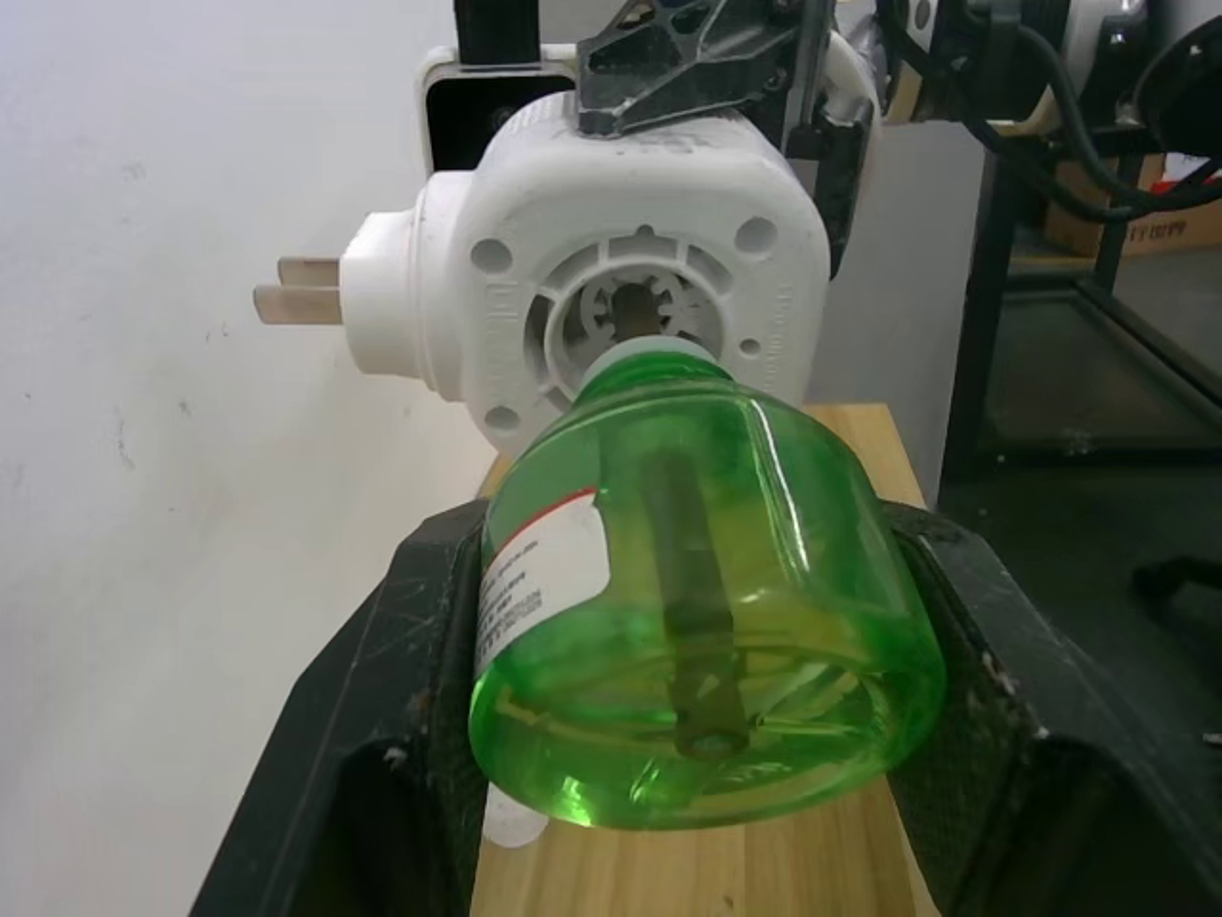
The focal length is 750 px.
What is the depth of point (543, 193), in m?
0.10
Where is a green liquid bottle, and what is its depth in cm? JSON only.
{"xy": [707, 654], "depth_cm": 5.9}
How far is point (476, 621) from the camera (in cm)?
7.0
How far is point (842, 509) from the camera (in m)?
0.07
